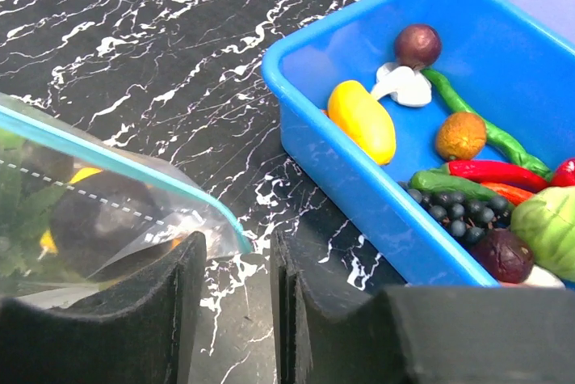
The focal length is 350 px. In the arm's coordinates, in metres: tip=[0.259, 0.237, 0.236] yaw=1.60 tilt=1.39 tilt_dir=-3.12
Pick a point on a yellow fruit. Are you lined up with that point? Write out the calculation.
Yellow fruit: pixel (357, 112)
Where the gripper would land if lowered vertically: (232, 325)
Offset right in the picture ≈ 0.137 m
Offset up in the picture ≈ 0.218 m
Picture right, in the arm's axes = (cos(yaw), sin(yaw)) = (cos(1.60), sin(1.60)) = (-0.029, 1.000)
Picture up, in the arm's axes = (-sin(yaw), cos(yaw)) = (-1.000, -0.029)
Move = offset right * picture right + offset up * picture up = 0.137 * (-0.029, 1.000) + 0.218 * (-1.000, -0.029) = (-0.222, 0.131) m
Goal = tip + move = (0.259, 0.237) + (-0.222, 0.131) = (0.037, 0.368) m
Length of the move = sqrt((-0.222)^2 + 0.131^2) = 0.258 m
Lined up (within 0.02 m)? 0.258 >= 0.02, so no
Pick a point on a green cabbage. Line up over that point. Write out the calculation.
Green cabbage: pixel (554, 221)
Where the gripper would land if lowered vertically: (232, 325)
Offset right in the picture ≈ 0.295 m
Offset up in the picture ≈ 0.073 m
Picture right, in the arm's axes = (cos(yaw), sin(yaw)) = (cos(1.60), sin(1.60)) = (-0.029, 1.000)
Picture up, in the arm's axes = (-sin(yaw), cos(yaw)) = (-1.000, -0.029)
Move = offset right * picture right + offset up * picture up = 0.295 * (-0.029, 1.000) + 0.073 * (-1.000, -0.029) = (-0.082, 0.293) m
Goal = tip + move = (0.259, 0.237) + (-0.082, 0.293) = (0.177, 0.530) m
Length of the move = sqrt((-0.082)^2 + 0.293^2) = 0.304 m
Lined up before the move (within 0.02 m)? 0.304 >= 0.02, so no
